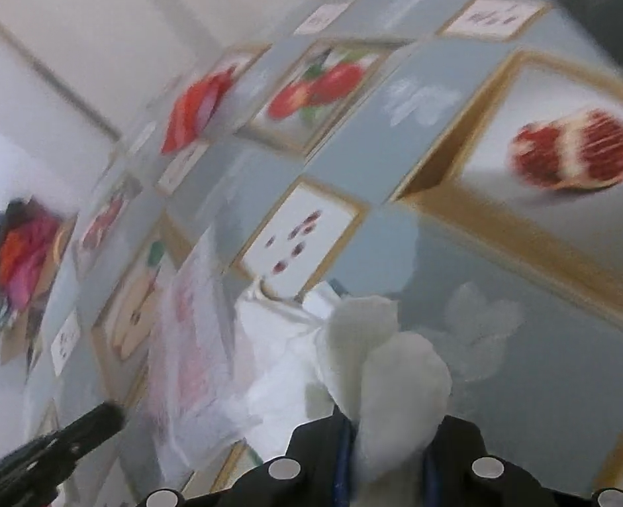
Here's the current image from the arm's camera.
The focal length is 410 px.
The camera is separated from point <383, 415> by 0.089 metres.
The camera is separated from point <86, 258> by 0.427 metres.
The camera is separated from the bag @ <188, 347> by 0.225 metres.
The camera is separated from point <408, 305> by 0.154 metres.
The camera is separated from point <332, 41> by 0.340 metres.
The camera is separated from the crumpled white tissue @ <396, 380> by 0.094 metres.
